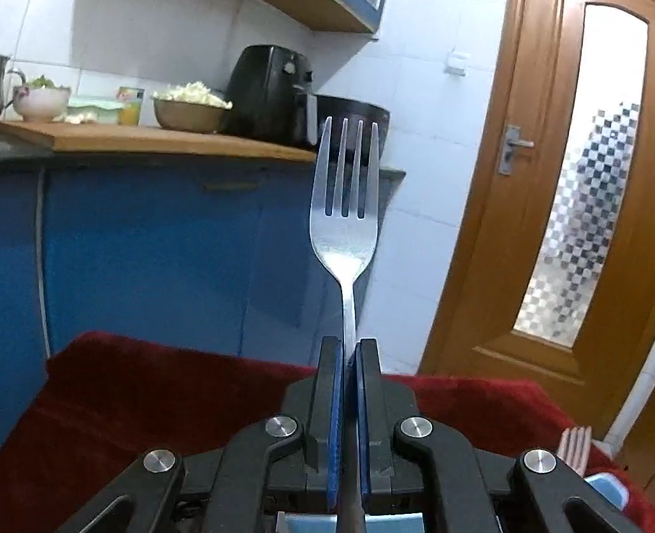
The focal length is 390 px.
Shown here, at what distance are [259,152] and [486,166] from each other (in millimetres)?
910

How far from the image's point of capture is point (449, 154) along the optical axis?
133.9cm

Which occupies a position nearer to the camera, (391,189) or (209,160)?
(209,160)

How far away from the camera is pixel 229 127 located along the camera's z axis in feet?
3.353

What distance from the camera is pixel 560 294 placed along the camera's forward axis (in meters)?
1.246

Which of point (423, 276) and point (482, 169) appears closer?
point (482, 169)

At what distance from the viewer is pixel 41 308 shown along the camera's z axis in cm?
42.8

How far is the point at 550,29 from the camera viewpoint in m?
1.055

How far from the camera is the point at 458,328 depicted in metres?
1.439

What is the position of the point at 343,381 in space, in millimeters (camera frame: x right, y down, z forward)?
(4, 33, 111)

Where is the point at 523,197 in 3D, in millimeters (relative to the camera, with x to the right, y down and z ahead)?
(684, -236, 1243)

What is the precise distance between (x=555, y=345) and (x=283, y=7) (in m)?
1.609

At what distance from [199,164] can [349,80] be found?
106.5 centimetres

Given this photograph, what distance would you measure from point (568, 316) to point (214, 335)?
120.6 cm

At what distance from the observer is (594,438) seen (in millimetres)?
1225

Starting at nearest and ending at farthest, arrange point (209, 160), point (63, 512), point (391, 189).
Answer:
point (63, 512)
point (209, 160)
point (391, 189)

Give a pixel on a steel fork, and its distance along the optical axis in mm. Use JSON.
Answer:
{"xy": [346, 219], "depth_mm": 142}

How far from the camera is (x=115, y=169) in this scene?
47.5cm
